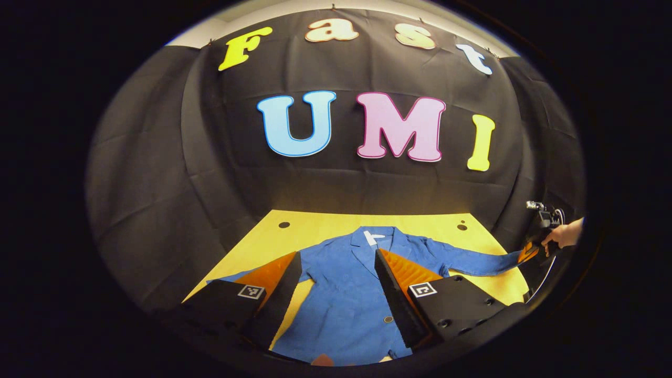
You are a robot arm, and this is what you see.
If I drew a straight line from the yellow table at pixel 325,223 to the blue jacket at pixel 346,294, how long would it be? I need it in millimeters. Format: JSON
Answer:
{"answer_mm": 384}
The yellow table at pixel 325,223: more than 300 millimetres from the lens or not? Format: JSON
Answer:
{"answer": true}
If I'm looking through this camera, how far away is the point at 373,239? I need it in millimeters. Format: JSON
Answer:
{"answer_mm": 571}
